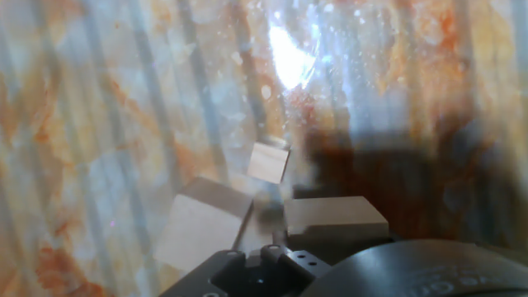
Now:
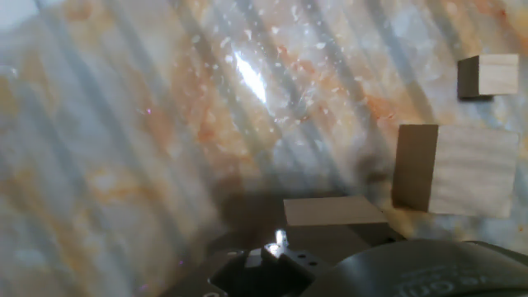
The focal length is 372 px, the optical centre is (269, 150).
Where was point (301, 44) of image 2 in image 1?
[132, 87]
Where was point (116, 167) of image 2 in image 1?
out of view
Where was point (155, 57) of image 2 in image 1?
[16, 65]
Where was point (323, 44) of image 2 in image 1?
[150, 91]
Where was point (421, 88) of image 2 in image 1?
[223, 151]
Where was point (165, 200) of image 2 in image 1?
[3, 178]
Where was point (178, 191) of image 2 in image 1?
[13, 175]
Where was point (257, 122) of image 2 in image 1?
[83, 139]
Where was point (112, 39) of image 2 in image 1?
out of view
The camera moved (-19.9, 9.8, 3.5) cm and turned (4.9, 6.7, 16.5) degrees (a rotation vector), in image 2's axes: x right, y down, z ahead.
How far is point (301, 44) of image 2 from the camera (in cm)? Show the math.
Match in image 1: (132, 87)
Lens distortion: small
Corrected for the turn = (132, 87) rotated by (-4.9, -6.7, -16.5) degrees = (73, 166)
Disparity in x = 73 - 301 = -228 px
Pixels from centre = 73 - 269 = -196 px
Depth = (focal length * move right - pixels from centre * move ahead) / disparity = (372 * (-19.9) - (-196) * 3.5) / (-228) = (-7402.8 - (-686)) / (-228) = -6716.8 / (-228) = 29.5 cm
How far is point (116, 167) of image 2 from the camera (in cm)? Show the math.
Match in image 1: out of view, so can't triangulate
Depth by eye ~ 29.4 cm
